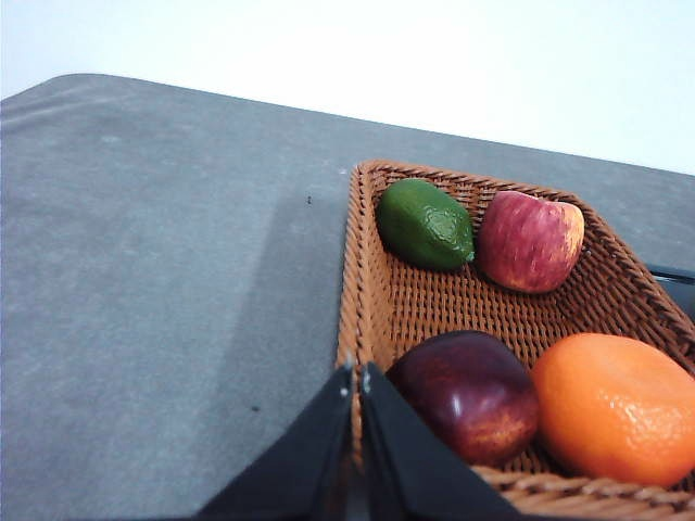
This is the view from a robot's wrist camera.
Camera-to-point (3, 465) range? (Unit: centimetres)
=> 20.8 centimetres, roughly.
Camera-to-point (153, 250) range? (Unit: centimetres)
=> 35.7 centimetres, roughly.
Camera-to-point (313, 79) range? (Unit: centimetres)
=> 68.1 centimetres, roughly.
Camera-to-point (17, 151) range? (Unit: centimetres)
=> 44.8 centimetres, roughly.
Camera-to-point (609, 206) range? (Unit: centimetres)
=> 58.7 centimetres, roughly.
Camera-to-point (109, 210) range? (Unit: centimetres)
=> 39.1 centimetres, roughly.
